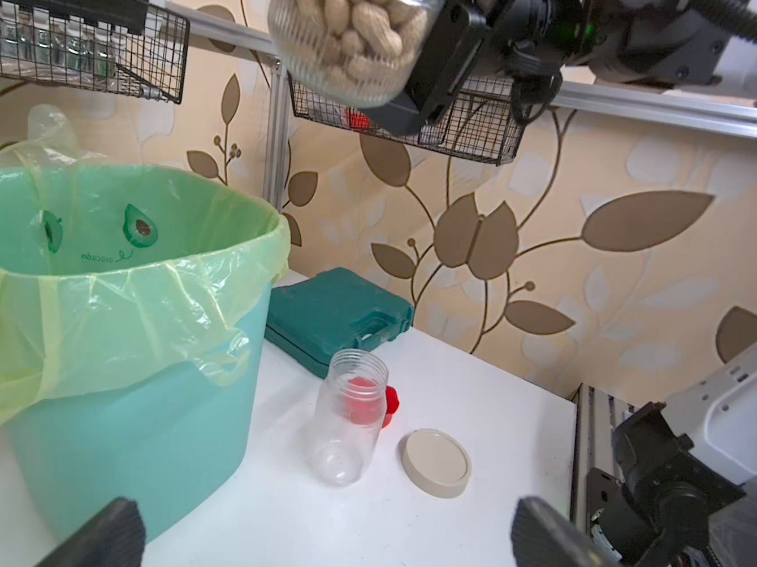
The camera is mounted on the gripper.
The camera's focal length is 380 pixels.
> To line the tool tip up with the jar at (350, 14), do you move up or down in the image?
up
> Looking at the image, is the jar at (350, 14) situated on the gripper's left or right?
right
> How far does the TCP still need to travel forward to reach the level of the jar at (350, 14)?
0.157 m
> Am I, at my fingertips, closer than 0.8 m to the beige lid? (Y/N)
Y
